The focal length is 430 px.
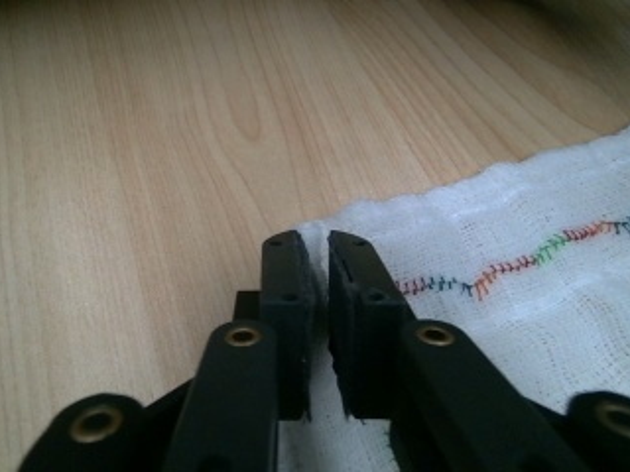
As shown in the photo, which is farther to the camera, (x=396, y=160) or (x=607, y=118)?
(x=607, y=118)

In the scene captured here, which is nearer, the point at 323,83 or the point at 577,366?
the point at 577,366

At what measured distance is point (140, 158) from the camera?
126mm

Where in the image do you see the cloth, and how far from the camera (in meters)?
(571, 295), 0.110 meters

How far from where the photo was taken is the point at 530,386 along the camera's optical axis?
0.319 feet

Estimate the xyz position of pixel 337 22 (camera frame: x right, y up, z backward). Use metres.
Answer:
(0.008, 0.082, -0.165)

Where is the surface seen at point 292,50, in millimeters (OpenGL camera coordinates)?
(-9, 68, -155)

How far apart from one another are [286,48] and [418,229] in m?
0.09

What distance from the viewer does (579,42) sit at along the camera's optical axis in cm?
18.1

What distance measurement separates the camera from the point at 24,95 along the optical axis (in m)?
0.13

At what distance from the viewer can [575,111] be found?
0.16 m

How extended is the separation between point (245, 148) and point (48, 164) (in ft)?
0.19

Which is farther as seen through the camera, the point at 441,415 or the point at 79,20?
the point at 79,20

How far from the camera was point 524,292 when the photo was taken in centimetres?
10.8

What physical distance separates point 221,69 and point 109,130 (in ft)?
0.14

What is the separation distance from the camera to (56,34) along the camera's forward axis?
0.467ft

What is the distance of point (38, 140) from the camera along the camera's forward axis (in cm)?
12.3

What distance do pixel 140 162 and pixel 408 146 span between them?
8.5 cm
